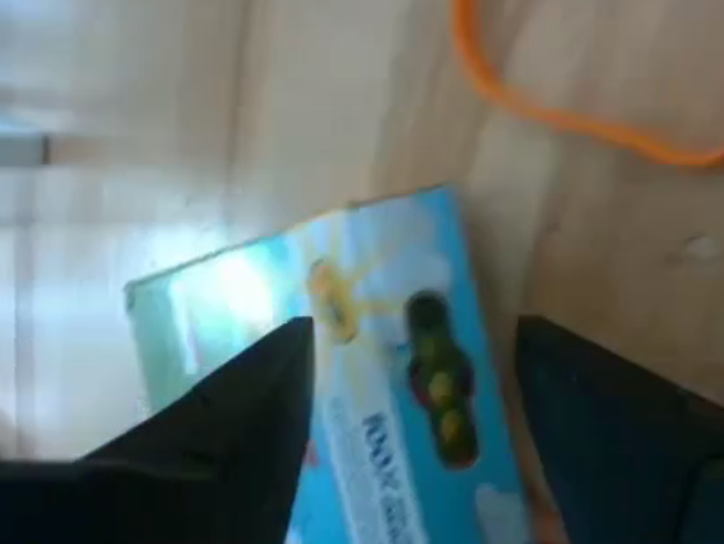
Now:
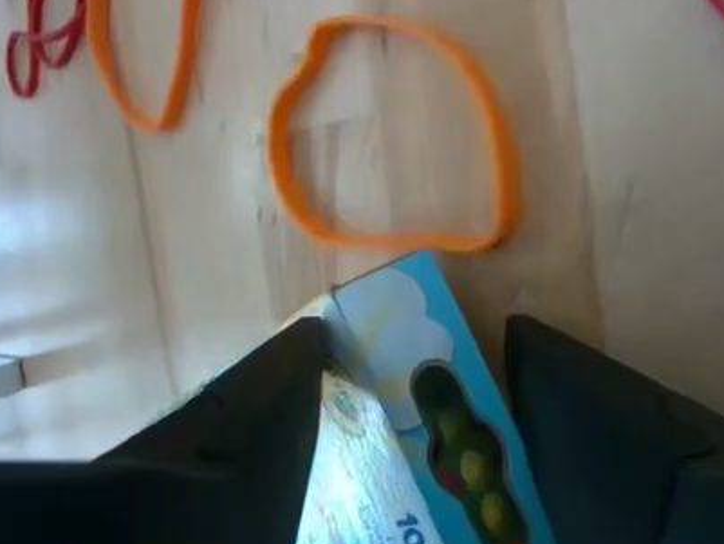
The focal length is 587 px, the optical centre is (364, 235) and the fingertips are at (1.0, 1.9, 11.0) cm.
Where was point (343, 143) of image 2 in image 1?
[539, 11]
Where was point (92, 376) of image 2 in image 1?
[130, 179]
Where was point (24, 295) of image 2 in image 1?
[65, 71]
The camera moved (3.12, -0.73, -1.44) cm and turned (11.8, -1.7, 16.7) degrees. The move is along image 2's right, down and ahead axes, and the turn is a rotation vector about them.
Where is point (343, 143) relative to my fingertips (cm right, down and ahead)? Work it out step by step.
Match in image 1: (539, 11)
Lens distortion: small
With the camera's turn undone = (539, 11) rotated by (-11.8, 1.7, -16.7) degrees = (495, 98)
Shift in x = 495 - 343 = 152 px
Pixels from centre = 495 - 364 = 131 px
Depth = (focal length · move right - pixels from centre · move ahead) / shift = (587 · 3.12 - 131 · (-1.44)) / 152 = (1831.44 - (-188.64)) / 152 = 2020.08 / 152 = 13.3 cm
Right of the camera = (x - centre x) · depth / focal length = (343 - 364) · 13.3 / 587 = -0.5 cm
Down from the camera = (y - centre y) · depth / focal length = (143 - 235) · 13.3 / 587 = -2.1 cm
Offset = (right, down, depth) - fingertips = (-0.5, -2.1, 13.3) - (1.0, 1.9, 11.0) = (-1.5, -4.0, 2.3) cm
Between the fingers? no
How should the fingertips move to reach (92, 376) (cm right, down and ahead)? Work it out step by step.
Match in image 1: (130, 179)
Lens distortion: small
With the camera's turn undone = (130, 179) rotated by (-11.8, 1.7, -16.7) degrees = (158, 366)
Shift in x = 158 - 92 = 66 px
Pixels from centre = 158 - 364 = -206 px
Depth = (focal length · move right - pixels from centre · move ahead) / shift = (587 · 3.12 - (-206) · (-1.44)) / 66 = (1831.44 - 296.64) / 66 = 1534.8 / 66 = 23.3 cm
Right of the camera = (x - centre x) · depth / focal length = (92 - 364) · 23.3 / 587 = -10.8 cm
Down from the camera = (y - centre y) · depth / focal length = (376 - 235) · 23.3 / 587 = 5.6 cm
Offset = (right, down, depth) - fingertips = (-10.8, 5.6, 23.3) - (1.0, 1.9, 11.0) = (-11.8, 3.7, 12.3) cm
Between the fingers? no
